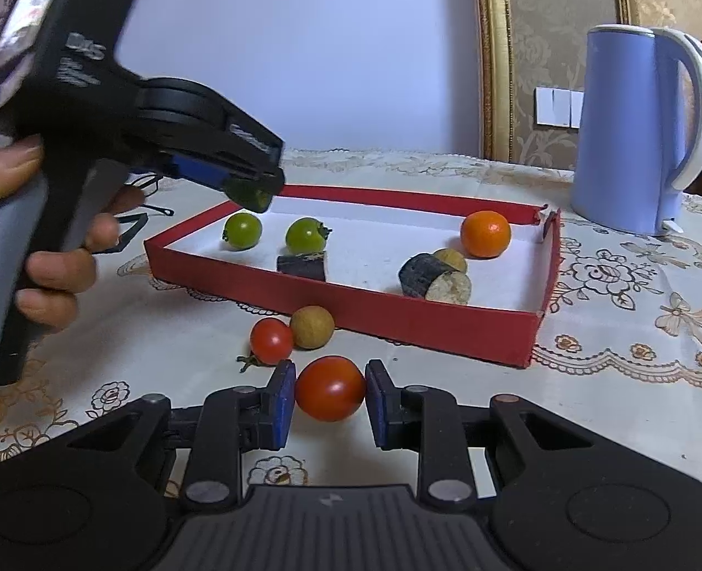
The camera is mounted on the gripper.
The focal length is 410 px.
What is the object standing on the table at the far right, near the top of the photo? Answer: It is a light blue jug or kettle with a pale handle.
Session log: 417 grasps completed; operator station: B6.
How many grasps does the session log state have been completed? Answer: 417 grasps
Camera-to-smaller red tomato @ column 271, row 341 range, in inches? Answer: 8.9 in
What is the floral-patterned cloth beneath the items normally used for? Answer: It is normally used to cover, protect and decorate a table.
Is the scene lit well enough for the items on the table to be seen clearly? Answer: Yes, the scene is brightly lit and the items on the table are clearly visible.
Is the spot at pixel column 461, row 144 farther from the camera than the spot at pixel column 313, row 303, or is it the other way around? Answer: the spot at pixel column 461, row 144
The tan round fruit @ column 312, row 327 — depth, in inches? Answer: 9.2 in
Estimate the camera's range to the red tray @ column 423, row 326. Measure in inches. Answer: 8.9 in
